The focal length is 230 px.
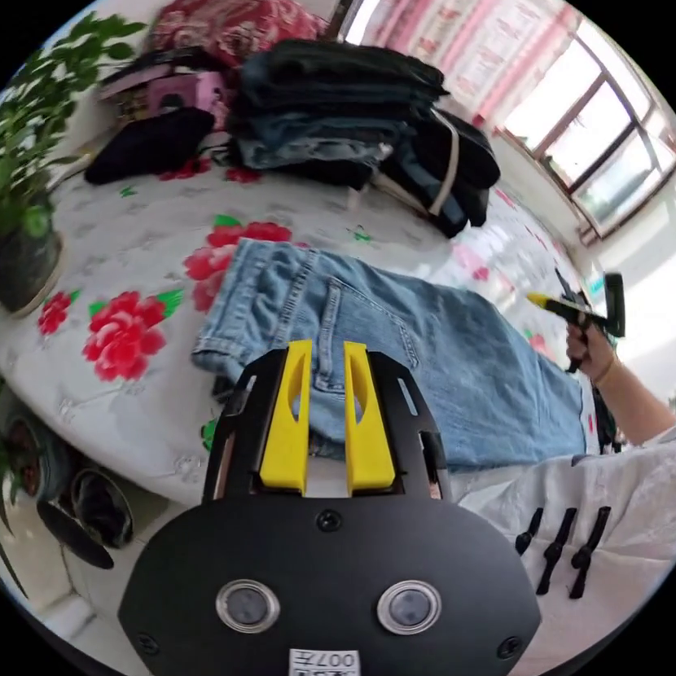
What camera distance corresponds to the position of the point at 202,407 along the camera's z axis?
0.28 metres

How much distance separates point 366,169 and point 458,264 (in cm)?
38.2

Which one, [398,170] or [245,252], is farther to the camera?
[398,170]

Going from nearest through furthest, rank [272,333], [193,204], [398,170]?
[272,333], [193,204], [398,170]

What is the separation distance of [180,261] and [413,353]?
0.46 metres

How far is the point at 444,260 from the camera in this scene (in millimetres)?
609

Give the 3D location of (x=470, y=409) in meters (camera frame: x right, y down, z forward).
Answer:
(0.258, 0.136, 0.390)

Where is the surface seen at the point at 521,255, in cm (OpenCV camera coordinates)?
(97.5, -44.5, 94.5)

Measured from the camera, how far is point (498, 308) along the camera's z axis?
62.2 centimetres

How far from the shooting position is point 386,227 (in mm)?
576

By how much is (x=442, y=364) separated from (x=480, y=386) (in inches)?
4.44

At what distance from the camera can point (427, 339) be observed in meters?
0.41

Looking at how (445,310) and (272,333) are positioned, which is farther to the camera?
(445,310)

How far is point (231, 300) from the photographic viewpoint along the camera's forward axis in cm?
29.5

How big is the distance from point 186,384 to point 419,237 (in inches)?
26.32

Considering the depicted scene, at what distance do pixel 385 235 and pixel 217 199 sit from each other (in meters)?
0.42

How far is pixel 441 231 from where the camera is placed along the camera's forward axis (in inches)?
26.60

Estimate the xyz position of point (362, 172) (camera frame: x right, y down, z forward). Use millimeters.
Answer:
(64, -432, 509)

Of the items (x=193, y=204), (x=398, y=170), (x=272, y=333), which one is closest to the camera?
(x=272, y=333)

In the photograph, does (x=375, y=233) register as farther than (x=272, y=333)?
Yes

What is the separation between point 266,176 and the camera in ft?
1.71

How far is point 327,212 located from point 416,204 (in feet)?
1.08

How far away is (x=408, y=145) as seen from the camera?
0.49 metres
